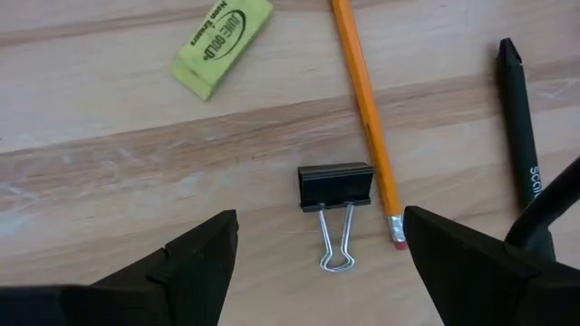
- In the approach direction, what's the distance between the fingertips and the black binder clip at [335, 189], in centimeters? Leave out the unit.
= 2.0
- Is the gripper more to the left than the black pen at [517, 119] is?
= Yes
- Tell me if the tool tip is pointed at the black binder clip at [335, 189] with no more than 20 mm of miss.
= Yes
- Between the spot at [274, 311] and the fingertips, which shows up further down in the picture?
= The spot at [274, 311]
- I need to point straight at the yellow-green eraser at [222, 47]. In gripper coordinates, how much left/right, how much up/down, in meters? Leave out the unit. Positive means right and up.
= -0.039, 0.060
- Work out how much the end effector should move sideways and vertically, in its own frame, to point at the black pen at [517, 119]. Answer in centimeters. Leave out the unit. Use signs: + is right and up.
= 9.7, 2.9
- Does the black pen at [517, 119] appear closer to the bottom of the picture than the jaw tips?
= No
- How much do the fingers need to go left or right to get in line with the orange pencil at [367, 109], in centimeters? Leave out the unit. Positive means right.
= 2.3
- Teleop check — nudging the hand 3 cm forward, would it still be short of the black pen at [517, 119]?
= Yes
